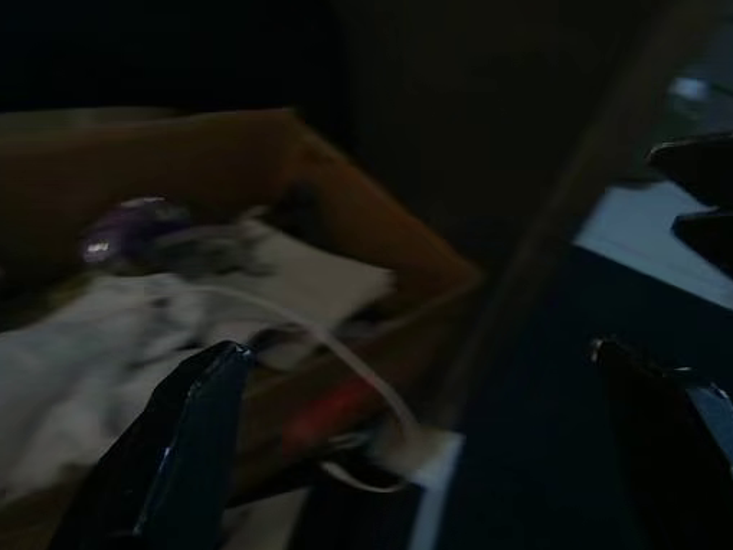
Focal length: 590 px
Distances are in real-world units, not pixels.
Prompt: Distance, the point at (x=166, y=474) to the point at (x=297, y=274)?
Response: About 0.480 metres.

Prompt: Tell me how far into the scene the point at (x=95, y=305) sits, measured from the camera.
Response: About 0.398 metres.

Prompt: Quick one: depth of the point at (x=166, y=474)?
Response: About 0.073 metres.

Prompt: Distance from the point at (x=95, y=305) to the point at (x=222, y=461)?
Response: About 0.343 metres.

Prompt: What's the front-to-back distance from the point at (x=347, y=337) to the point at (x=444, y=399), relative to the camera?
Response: About 0.514 metres.

